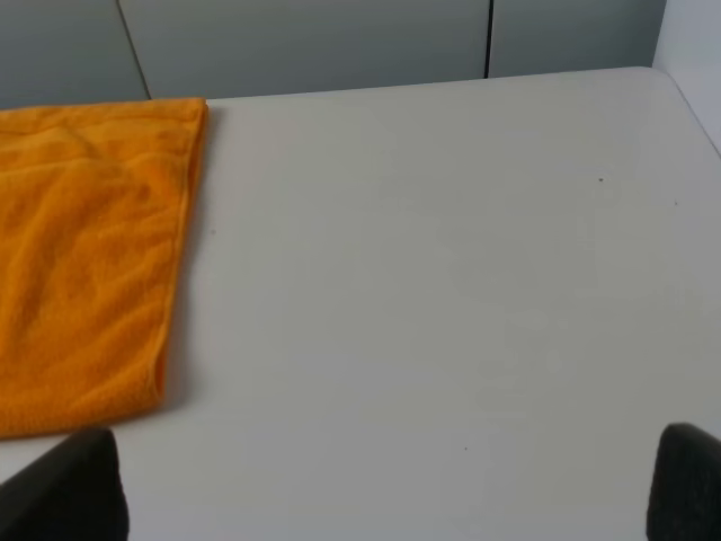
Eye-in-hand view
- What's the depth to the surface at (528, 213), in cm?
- I'd estimate 53.0 cm.
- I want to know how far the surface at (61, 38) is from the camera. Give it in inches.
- Maybe 29.3 in.
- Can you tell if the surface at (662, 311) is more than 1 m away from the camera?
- Nope.
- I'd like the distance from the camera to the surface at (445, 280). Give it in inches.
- The surface at (445, 280) sits about 19.3 in away.
